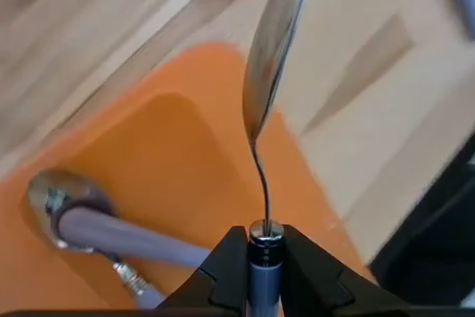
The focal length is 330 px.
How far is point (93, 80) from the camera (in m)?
0.165
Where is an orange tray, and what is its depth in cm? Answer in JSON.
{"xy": [160, 149], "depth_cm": 18.4}
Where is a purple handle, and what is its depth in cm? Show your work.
Location: (90, 229)
Edges: (129, 256), (136, 225)
Apparent size = √((136 - 129)² + (256 - 225)²) = 32 px
Real size ≈ 1.6 cm
Distance = focal length × real size / apparent size = 330 × 1.6 / 32 = 16.5 cm
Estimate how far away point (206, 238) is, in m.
0.204
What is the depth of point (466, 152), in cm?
28.4
